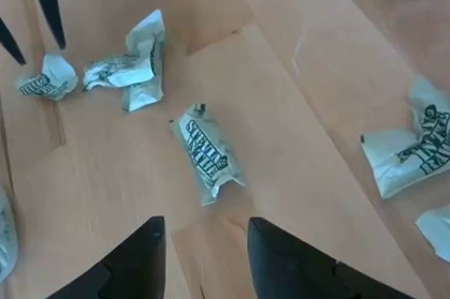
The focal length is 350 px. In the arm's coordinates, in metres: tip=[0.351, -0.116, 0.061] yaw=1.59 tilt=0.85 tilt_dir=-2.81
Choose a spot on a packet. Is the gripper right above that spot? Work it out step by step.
Packet: at (410, 155)
Spot straight below the gripper: (237, 262)
Offset right in the image: about 0.074 m
Offset up in the image: about 0.034 m
Image right, in the arm's axes = (cos(yaw), sin(yaw)) = (cos(1.59), sin(1.59)) = (-0.019, 1.000)
Image up, in the arm's axes = (-sin(yaw), cos(yaw)) = (-1.000, -0.019)
Move = offset right * image right + offset up * image up = 0.074 * (-0.019, 1.000) + 0.034 * (-1.000, -0.019) = (-0.035, 0.073) m
New position = tip + move = (0.351, -0.116) + (-0.035, 0.073) = (0.316, -0.043) m
Length of the move = sqrt((-0.035)^2 + 0.073^2) = 0.081 m
Lined up (within 0.02 m)? 0.081 >= 0.02, so no
